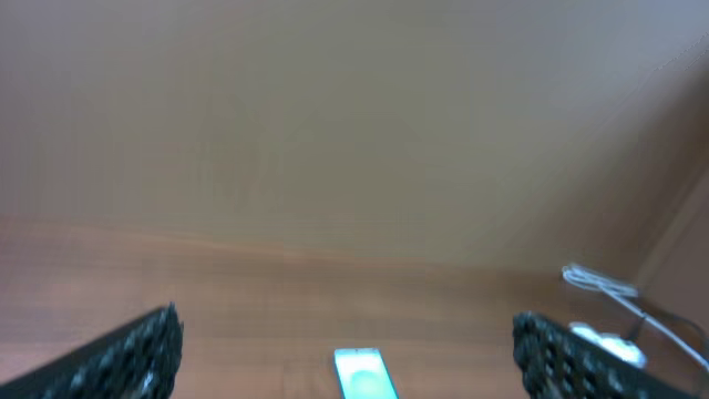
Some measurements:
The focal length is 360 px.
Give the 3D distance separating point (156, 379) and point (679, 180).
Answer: Approx. 44.7 inches
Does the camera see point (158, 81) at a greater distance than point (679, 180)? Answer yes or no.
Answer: No
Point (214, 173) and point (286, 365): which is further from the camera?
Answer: Point (214, 173)
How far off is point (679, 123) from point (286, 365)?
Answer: Approx. 37.0 inches
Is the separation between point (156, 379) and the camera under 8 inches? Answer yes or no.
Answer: Yes
